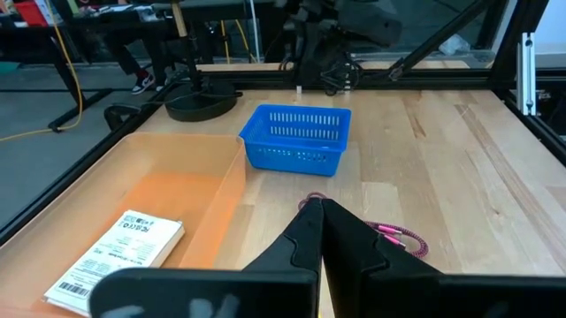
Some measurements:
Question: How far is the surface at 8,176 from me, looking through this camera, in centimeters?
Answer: 194.6 cm.

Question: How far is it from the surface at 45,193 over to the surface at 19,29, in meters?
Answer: 2.423 m.

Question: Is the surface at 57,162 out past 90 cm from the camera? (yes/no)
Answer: Yes.

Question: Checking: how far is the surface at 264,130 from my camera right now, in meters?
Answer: 0.492 m.

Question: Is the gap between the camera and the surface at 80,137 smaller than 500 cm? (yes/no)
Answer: Yes.

